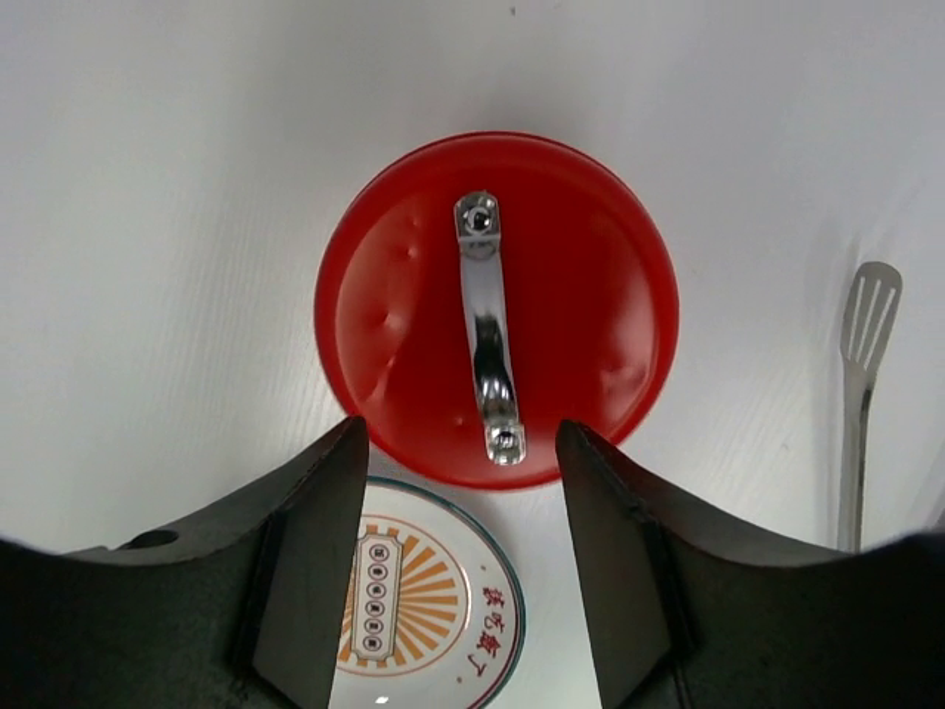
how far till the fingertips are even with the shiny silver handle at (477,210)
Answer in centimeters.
4 cm

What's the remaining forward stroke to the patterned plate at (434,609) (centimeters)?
4 cm

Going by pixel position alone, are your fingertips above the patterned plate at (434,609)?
yes

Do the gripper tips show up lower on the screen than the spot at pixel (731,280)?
yes

